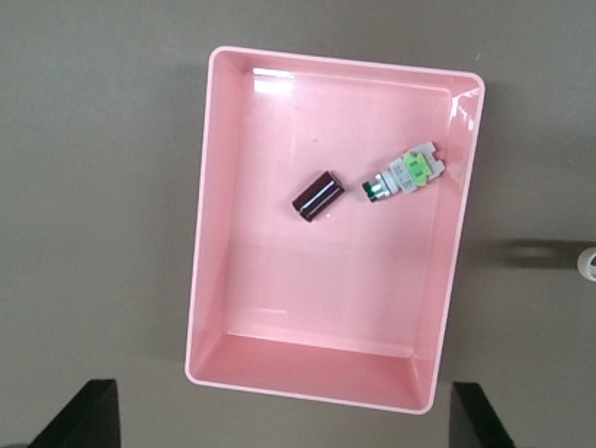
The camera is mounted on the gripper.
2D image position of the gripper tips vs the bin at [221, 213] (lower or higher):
lower
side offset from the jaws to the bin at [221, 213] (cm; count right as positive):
-9.1
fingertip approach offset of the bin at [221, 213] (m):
0.415
